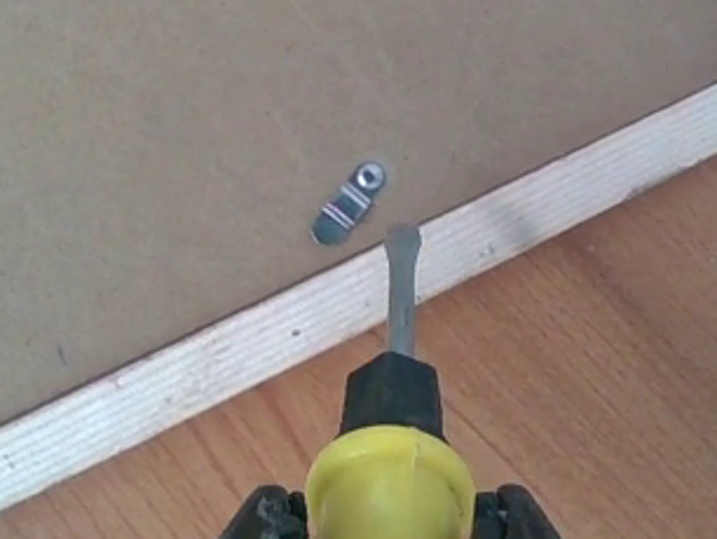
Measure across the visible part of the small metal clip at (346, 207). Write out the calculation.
Physical span ≈ 2.4 cm
Edge pixels: (319, 243), (379, 165)
Span in the image = √((379 - 319)² + (243 - 165)²) = 98 px
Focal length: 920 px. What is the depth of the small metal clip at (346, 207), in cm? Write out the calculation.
Depth = focal length · physical span / span in the image = 920 · 2.4 / 98 = 22.5 cm
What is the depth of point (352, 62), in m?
0.23
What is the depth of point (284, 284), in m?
0.21
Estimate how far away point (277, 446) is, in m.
0.21
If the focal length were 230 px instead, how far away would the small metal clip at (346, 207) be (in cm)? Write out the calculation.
Depth = focal length · physical span / span in the image = 230 · 2.4 / 98 = 5.6 cm
